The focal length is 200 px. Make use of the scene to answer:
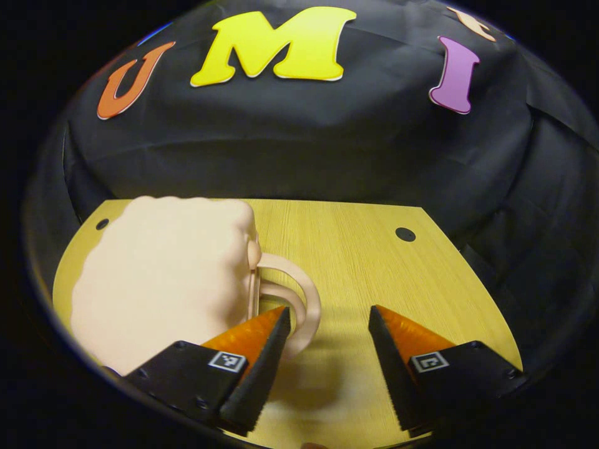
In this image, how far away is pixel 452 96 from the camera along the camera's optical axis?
0.26 meters

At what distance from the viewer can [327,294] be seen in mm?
288

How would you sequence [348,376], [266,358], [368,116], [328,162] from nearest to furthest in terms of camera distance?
1. [266,358]
2. [348,376]
3. [368,116]
4. [328,162]

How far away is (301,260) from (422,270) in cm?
23.6

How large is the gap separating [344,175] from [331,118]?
0.516 ft

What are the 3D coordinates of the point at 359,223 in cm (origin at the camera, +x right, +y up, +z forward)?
(13.7, 0.3, 44.1)

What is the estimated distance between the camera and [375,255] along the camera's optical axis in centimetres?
36.1

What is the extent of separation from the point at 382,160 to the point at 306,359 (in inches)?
18.35

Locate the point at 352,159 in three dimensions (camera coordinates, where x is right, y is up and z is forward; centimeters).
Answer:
(11.6, 16.8, 41.9)

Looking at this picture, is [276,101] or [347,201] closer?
[276,101]

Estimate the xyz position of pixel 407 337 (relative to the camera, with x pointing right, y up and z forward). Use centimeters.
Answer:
(5.5, -7.0, 8.0)

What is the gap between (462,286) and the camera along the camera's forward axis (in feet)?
0.94

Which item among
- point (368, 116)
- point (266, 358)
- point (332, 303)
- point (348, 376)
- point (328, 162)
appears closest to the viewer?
point (266, 358)

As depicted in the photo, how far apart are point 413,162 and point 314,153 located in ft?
0.81

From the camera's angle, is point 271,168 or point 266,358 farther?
point 271,168

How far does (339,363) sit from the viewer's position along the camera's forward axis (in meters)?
0.20

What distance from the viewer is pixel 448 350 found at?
52mm

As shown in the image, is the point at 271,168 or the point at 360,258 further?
the point at 271,168

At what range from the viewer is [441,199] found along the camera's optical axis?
0.46 metres

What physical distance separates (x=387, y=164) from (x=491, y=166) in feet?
1.07

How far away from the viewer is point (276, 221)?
0.43 meters

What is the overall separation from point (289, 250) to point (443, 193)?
1.485 ft

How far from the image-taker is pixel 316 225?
1.409 ft
